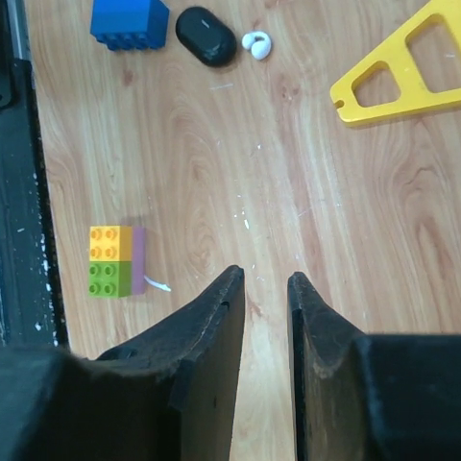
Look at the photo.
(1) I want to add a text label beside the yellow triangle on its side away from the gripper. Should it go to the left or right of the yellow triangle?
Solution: right
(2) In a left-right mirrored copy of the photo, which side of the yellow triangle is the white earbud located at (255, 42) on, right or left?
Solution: right
